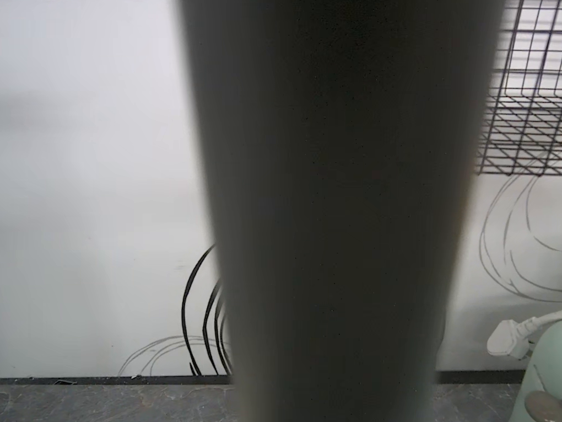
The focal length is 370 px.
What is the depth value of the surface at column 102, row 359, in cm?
approximately 48 centimetres
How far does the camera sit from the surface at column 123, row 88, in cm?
approximately 34 centimetres
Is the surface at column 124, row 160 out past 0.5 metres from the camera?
no
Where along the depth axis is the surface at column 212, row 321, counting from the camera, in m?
approximately 0.45 metres
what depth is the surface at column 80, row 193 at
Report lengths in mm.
approximately 397 millimetres
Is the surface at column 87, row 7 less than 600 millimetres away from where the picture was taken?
yes
